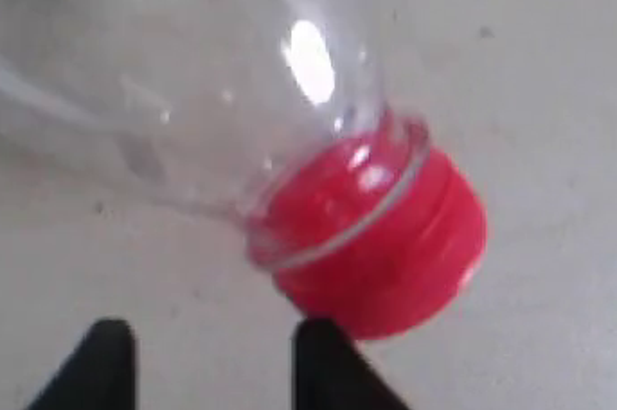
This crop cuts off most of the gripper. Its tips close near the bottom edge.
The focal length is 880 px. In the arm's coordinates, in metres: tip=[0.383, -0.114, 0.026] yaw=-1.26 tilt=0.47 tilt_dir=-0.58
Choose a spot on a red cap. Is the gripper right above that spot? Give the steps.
Red cap: at (382, 216)
Where the gripper would land: (237, 394)
Gap right in the picture ~ 0.017 m
Gap up in the picture ~ 0.025 m
Picture right, in the arm's axes = (cos(yaw), sin(yaw)) = (cos(-1.26), sin(-1.26)) = (0.306, -0.952)
Picture up, in the arm's axes = (-sin(yaw), cos(yaw)) = (0.952, 0.306)
Move = gap right * picture right + gap up * picture up = 0.017 * (0.306, -0.952) + 0.025 * (0.952, 0.306) = (0.029, -0.009) m
Goal = tip + move = (0.383, -0.114) + (0.029, -0.009) = (0.412, -0.123) m
Distance to move = sqrt(0.029**2 + (-0.009)**2) = 0.030 m
Lined up (within 0.02 m)? 0.030 >= 0.02, so no
